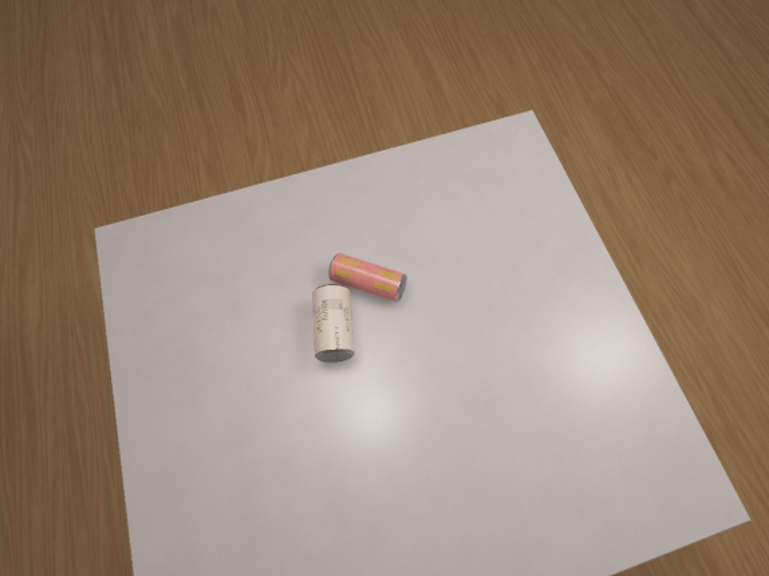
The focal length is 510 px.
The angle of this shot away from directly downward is 24°.
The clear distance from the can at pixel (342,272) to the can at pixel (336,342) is 0.9 cm.
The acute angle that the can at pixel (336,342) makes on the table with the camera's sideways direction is 85°.
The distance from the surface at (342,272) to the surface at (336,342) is 13.4 cm.
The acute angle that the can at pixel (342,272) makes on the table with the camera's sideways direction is 21°.
